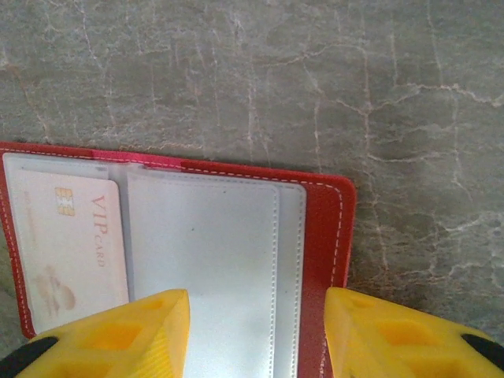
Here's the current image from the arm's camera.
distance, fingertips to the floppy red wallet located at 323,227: 31 mm
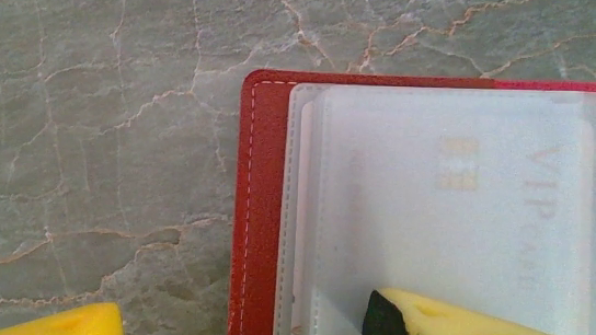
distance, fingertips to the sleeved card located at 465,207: 52 mm
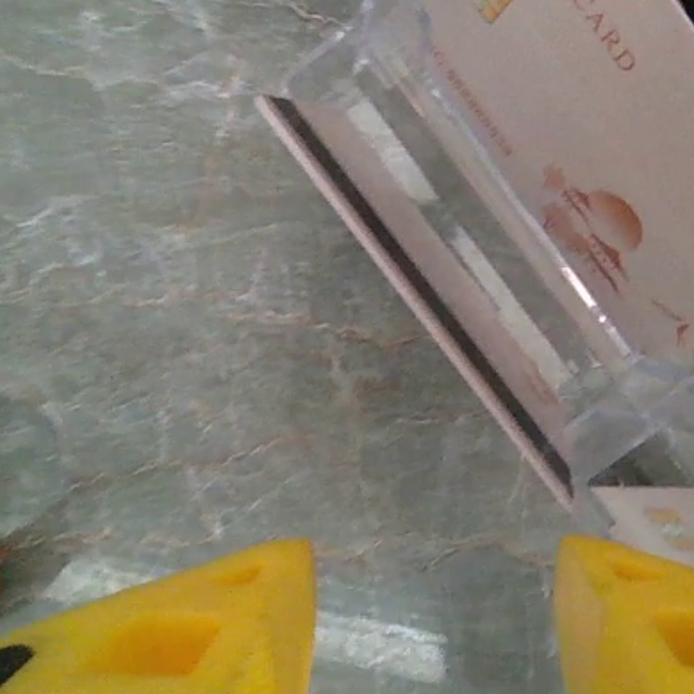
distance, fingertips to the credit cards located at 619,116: 73 mm
